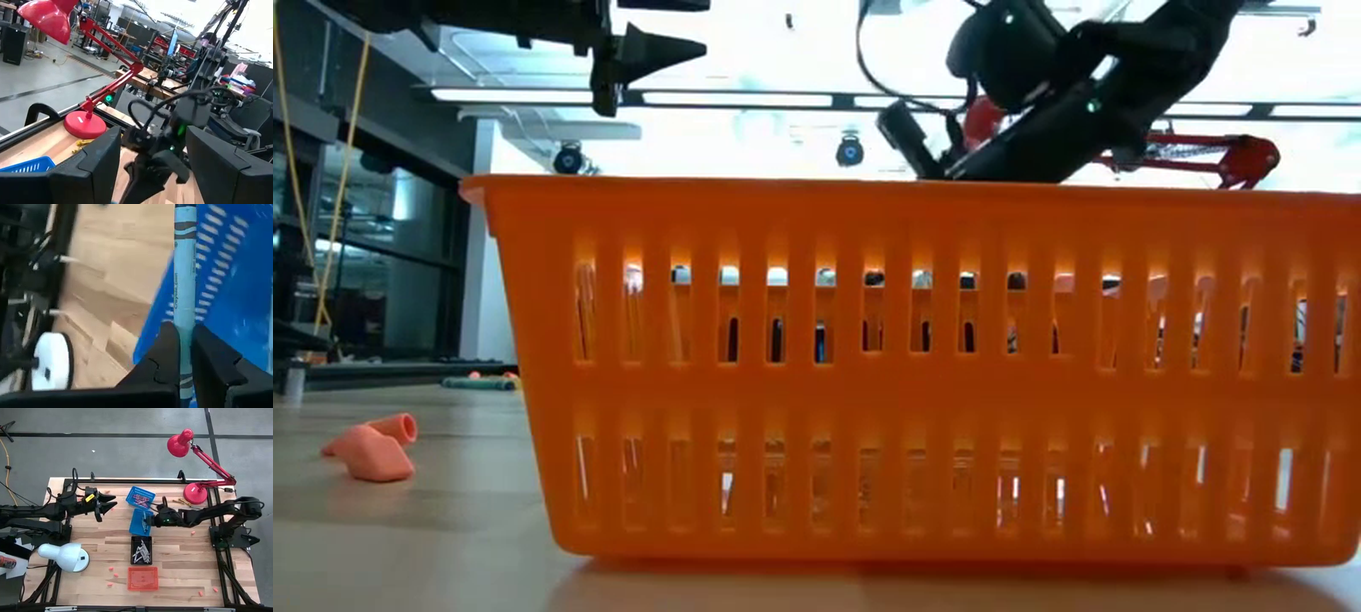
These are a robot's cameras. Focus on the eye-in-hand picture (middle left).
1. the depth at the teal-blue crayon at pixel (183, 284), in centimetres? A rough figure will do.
10 cm
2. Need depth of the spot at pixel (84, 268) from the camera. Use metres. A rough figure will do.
0.45 m
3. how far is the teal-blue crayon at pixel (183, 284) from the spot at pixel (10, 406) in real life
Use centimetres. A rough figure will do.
7 cm
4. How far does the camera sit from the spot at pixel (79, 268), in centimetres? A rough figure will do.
46 cm
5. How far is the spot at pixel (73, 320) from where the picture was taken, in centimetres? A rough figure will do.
46 cm
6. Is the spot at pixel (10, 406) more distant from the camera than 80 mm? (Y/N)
N
